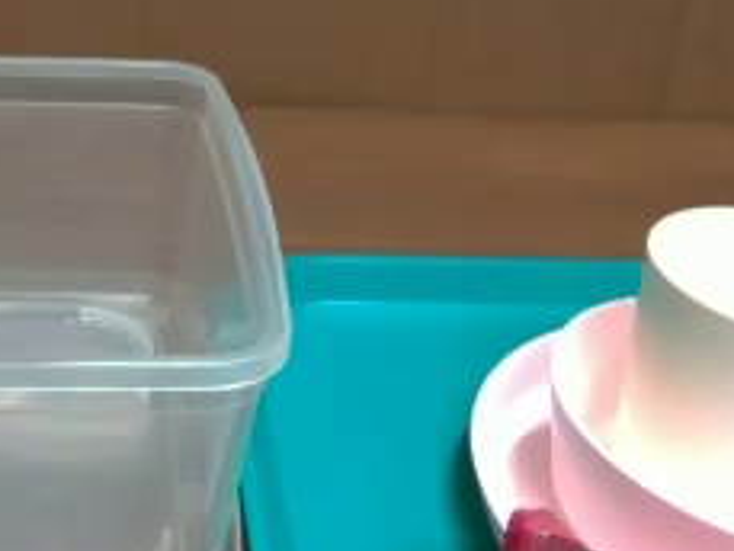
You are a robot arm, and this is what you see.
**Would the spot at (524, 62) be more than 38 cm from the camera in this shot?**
yep

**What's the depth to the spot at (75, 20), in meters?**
about 0.578 m

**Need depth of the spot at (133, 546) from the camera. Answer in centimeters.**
about 28.7 cm

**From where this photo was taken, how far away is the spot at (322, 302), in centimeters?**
about 44.4 cm

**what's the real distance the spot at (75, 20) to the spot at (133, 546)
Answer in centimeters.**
about 38.0 cm

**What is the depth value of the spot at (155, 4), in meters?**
about 0.582 m

